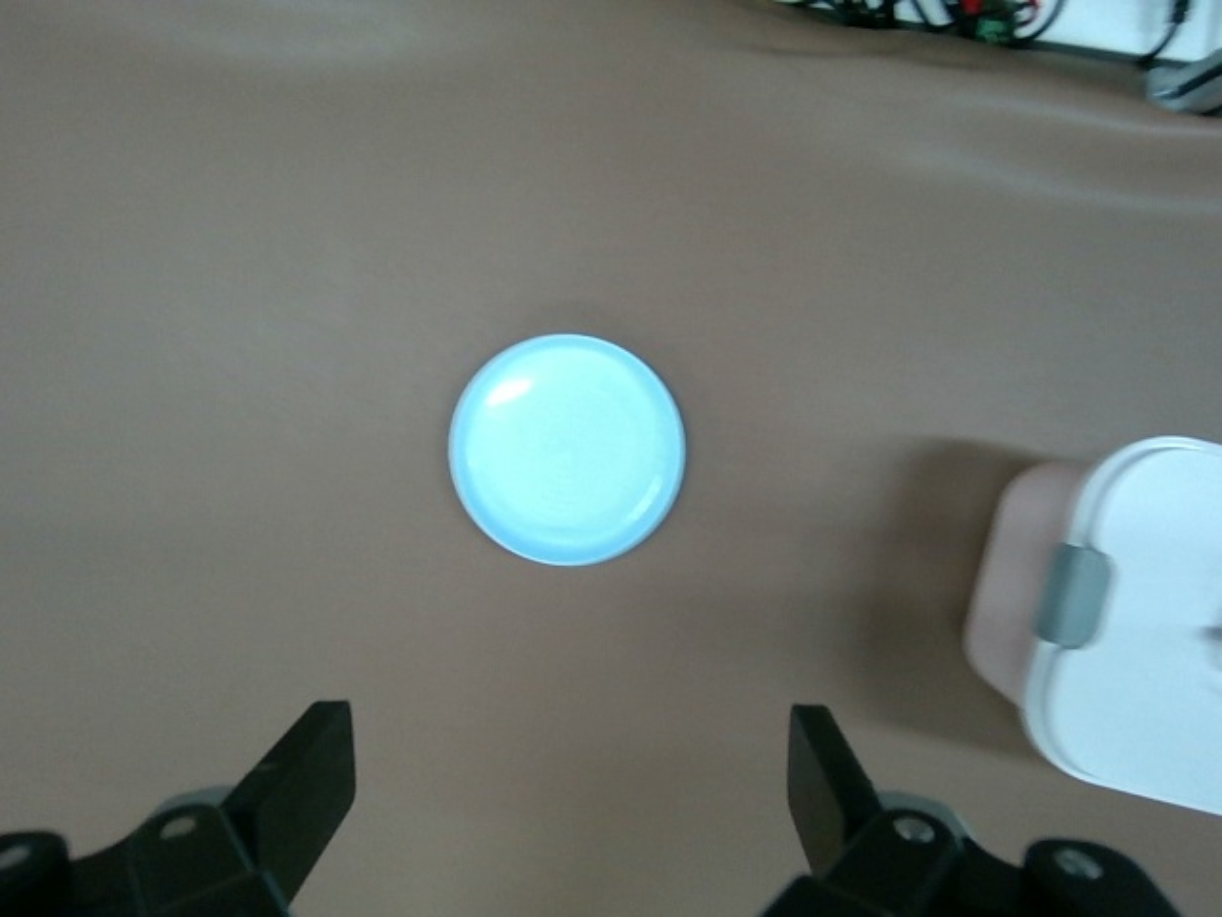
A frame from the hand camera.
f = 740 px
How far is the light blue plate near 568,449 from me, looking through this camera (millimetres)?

610 millimetres.

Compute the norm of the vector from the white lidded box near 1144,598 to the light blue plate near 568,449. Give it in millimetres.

419 millimetres.

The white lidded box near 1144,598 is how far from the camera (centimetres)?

48.0 centimetres.

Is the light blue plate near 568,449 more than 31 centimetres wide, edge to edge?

No.

